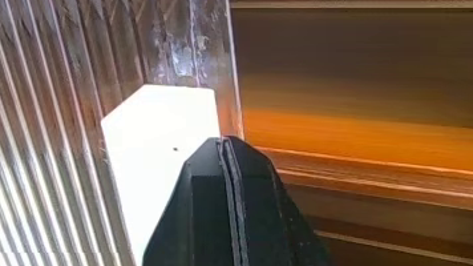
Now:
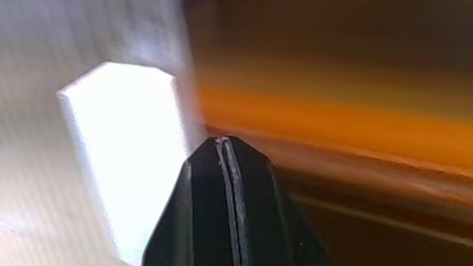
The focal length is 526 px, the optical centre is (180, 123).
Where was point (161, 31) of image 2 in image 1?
moved
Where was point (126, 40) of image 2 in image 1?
moved
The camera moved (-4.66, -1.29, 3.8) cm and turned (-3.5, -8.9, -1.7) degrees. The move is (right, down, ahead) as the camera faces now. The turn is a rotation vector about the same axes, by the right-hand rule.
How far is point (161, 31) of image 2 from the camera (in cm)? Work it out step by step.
Same point in image 1: it moved, so can't triangulate
Estimated depth ≈ 14.9 cm
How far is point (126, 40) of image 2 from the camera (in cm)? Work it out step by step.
Same point in image 1: it moved, so can't triangulate
Estimated depth ≈ 15.9 cm
